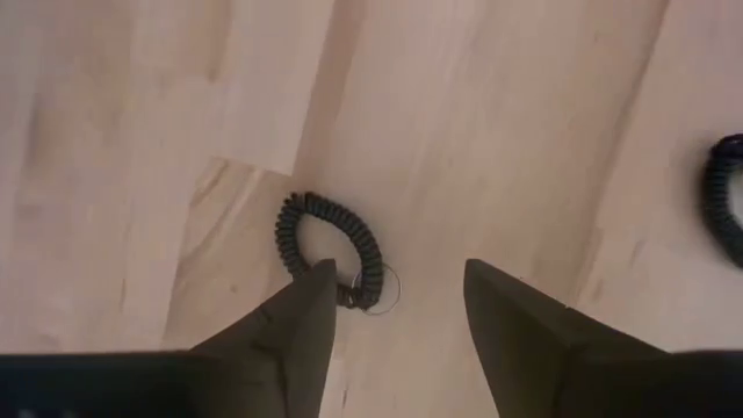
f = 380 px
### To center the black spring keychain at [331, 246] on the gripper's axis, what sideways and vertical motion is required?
Left: 1.1 in, down: 0.8 in

